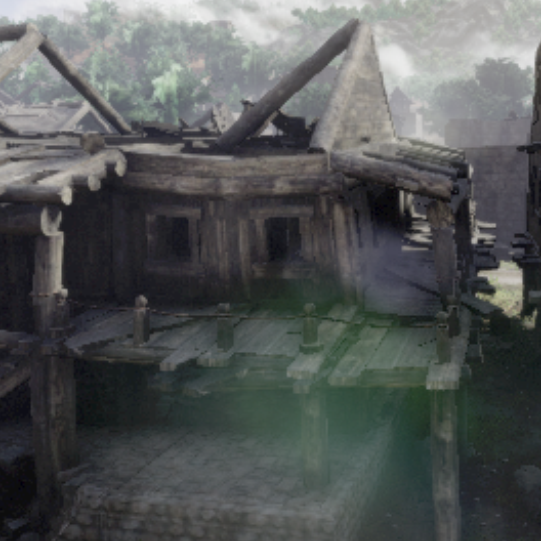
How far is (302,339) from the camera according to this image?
470 inches

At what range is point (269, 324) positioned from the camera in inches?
502

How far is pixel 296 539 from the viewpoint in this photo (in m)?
10.8

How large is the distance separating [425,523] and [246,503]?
3.40m

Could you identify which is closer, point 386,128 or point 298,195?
point 298,195

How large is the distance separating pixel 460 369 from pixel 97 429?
8282mm

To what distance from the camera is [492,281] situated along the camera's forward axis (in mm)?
22018

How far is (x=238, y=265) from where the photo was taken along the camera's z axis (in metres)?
13.8

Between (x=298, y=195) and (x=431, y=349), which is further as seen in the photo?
(x=298, y=195)

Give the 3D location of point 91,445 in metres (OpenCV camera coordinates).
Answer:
(-3.31, 3.31, 14.38)

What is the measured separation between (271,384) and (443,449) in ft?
9.86

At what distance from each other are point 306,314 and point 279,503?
3032 millimetres

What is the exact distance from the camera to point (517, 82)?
70273 mm

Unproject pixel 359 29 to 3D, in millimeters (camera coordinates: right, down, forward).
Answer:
(2202, -5998, 15614)

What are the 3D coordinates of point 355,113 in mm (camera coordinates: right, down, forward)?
(2057, -3788, 15353)

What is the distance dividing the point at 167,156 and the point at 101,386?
5.08 m

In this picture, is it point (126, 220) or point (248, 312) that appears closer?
point (248, 312)

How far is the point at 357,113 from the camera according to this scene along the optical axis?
51.0 ft

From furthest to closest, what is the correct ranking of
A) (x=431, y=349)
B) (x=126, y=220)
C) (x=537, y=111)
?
(x=537, y=111) → (x=126, y=220) → (x=431, y=349)

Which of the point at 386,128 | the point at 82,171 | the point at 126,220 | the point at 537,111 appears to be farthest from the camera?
the point at 386,128

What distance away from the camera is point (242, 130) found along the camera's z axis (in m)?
15.9

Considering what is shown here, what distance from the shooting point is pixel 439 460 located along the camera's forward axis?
34.8 feet

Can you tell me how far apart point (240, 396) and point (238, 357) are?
2.97 meters
